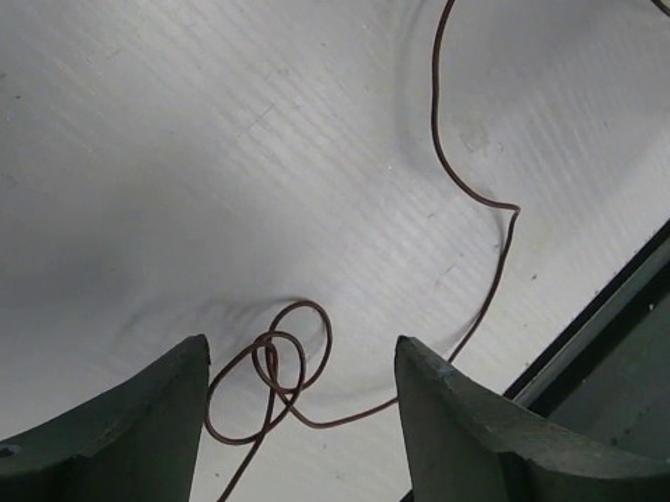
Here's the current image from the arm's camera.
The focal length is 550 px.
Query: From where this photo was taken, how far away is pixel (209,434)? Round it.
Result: Approximately 0.19 m.
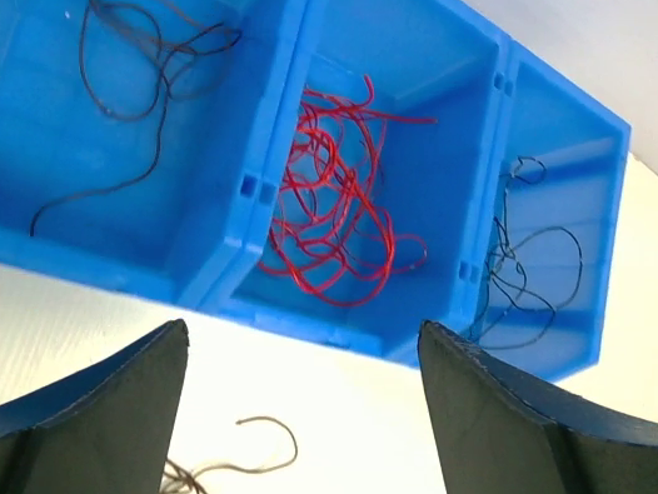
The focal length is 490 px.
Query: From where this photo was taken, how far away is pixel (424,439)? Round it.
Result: Approximately 0.43 m.
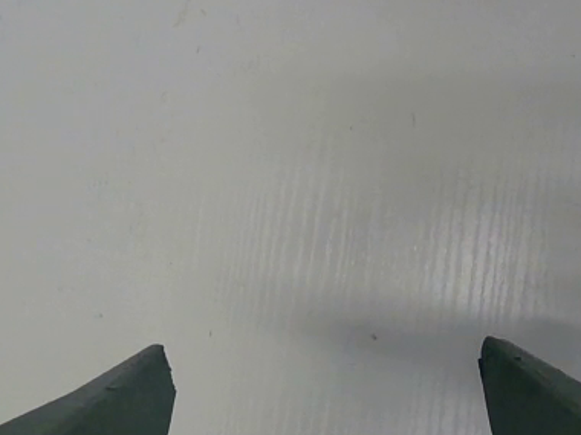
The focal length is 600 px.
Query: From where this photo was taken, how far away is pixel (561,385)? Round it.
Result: Approximately 0.10 m.
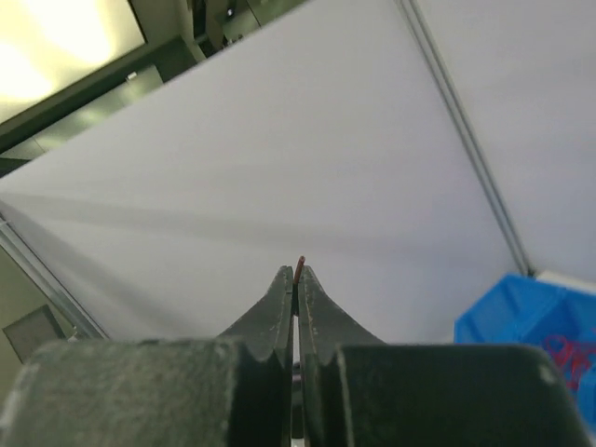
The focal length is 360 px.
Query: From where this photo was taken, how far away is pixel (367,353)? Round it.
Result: Approximately 0.03 m.
